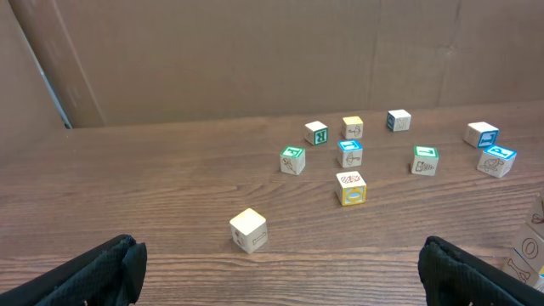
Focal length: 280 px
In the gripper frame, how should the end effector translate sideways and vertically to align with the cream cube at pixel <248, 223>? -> To line the gripper up with the cream cube at pixel <248, 223> in its own frame, it should move 0.026 m to the left and 0.125 m down.
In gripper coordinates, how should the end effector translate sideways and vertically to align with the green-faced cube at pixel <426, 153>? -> In the tool frame, pointing the fingers straight at the green-faced cube at pixel <426, 153> calls for a shift of 0.215 m to the right and 0.096 m down.
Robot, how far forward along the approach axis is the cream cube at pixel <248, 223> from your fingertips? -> The cream cube at pixel <248, 223> is 0.163 m ahead.
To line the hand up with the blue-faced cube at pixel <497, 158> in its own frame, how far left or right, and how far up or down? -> To center the blue-faced cube at pixel <497, 158> on the tool axis, the gripper moves 0.302 m to the right and 0.095 m down.
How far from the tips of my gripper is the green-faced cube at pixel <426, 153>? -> About 0.363 m.
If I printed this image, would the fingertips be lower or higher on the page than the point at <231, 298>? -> The fingertips are higher in the image.
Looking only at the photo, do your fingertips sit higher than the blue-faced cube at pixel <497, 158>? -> No.
